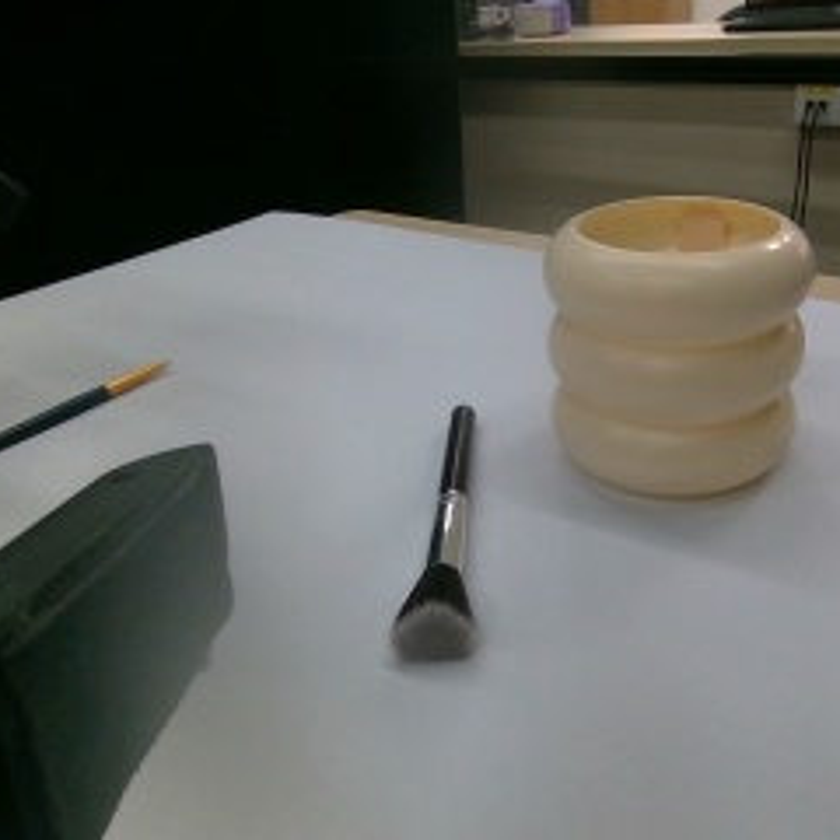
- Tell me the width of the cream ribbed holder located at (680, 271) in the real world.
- approximately 9.5 cm
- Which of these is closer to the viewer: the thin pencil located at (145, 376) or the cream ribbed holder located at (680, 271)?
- the cream ribbed holder
